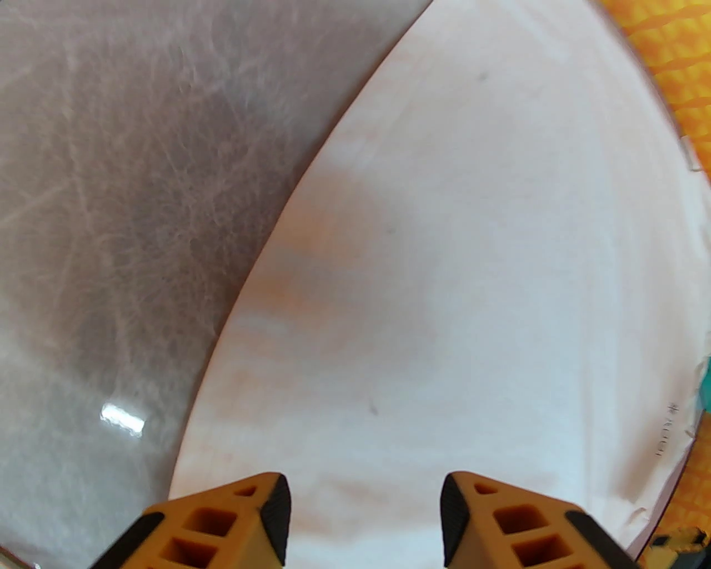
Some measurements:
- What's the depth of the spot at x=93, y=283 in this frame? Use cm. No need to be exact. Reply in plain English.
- The spot at x=93, y=283 sits 11 cm from the camera.
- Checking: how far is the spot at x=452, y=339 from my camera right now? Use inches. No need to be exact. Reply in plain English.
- From the viewpoint of this photo, the spot at x=452, y=339 is 7 in away.
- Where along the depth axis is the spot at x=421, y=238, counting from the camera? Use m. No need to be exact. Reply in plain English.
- From where the picture was taken, the spot at x=421, y=238 is about 0.16 m away.
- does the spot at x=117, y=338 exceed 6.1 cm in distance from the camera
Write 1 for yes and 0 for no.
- 1
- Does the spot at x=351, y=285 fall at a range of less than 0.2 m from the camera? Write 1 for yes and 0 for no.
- 1
